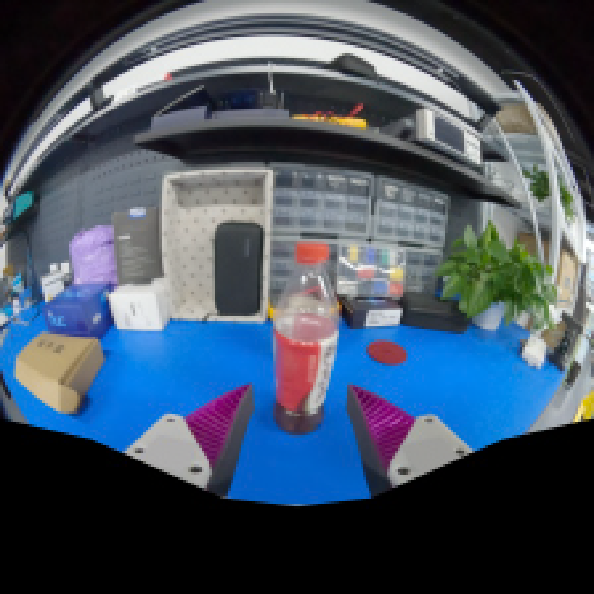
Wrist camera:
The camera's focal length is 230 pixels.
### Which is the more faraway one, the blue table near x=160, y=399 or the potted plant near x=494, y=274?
I think the potted plant.

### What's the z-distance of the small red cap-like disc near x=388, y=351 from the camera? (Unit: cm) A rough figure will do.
Close to 45 cm.

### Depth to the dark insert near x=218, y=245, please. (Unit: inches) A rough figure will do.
Looks like 19 in.

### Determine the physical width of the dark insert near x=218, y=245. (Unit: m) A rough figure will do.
About 0.10 m, judging by the image.

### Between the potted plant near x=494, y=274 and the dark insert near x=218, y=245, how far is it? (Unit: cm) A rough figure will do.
Best guess: 65 cm.

